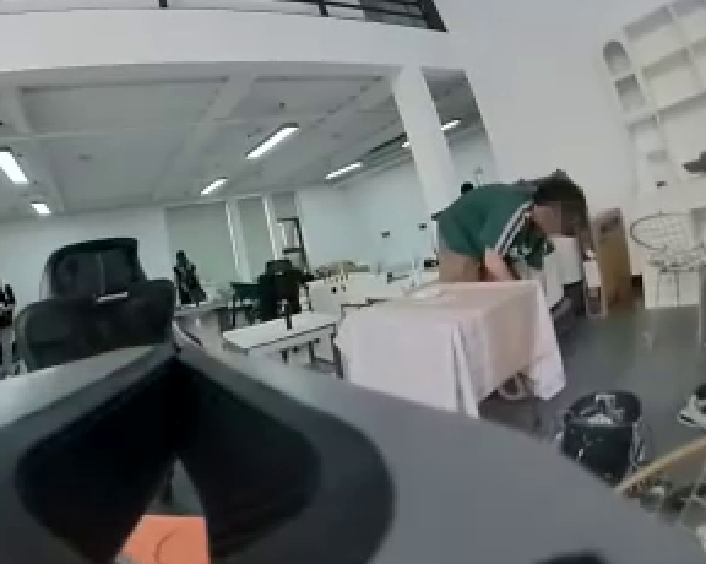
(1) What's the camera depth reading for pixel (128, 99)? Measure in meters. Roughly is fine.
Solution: 2.4
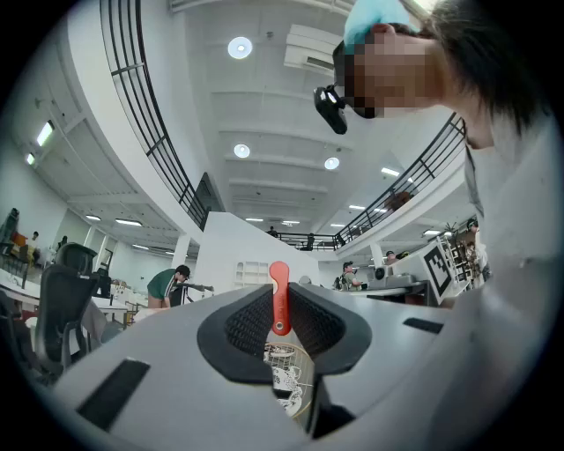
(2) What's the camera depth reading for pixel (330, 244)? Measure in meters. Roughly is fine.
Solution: 6.4
